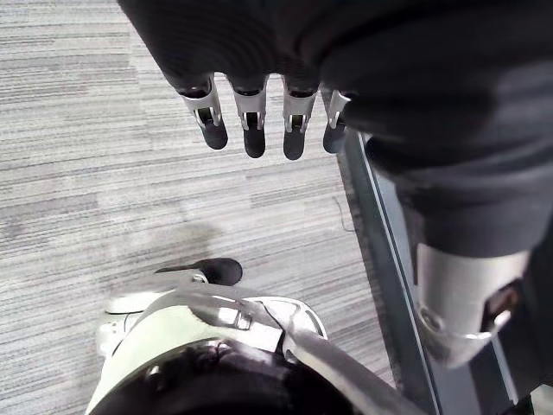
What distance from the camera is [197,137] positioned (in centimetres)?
61.8

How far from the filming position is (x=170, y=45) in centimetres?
7.5

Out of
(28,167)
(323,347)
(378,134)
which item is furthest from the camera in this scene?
(28,167)

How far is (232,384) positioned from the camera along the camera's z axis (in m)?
0.123

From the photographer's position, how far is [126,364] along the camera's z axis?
143 mm

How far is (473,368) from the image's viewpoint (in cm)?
56.4

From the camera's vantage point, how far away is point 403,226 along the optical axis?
58.0 centimetres

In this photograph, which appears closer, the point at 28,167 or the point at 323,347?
the point at 323,347

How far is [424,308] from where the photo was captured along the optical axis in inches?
3.55

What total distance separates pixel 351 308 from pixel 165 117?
25.03 inches

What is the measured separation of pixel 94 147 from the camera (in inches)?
21.82

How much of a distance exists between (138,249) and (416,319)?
596 mm

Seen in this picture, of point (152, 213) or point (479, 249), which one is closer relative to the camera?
point (479, 249)

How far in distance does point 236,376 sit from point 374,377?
63mm

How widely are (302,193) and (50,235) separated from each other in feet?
1.754

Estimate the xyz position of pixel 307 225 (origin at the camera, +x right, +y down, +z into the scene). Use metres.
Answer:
(0.057, 0.025, 0.667)

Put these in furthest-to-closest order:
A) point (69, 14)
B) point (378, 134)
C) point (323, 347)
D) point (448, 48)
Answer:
point (69, 14), point (323, 347), point (378, 134), point (448, 48)

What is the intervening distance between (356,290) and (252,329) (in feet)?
1.891

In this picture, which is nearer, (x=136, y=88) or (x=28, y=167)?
(x=28, y=167)

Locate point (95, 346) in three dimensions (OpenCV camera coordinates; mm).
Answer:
(-363, 251, 507)

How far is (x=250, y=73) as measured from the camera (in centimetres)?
8.7

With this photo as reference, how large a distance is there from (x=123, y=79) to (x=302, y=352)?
27.29 inches

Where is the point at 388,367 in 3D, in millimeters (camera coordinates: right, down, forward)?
(262, 384, 673)
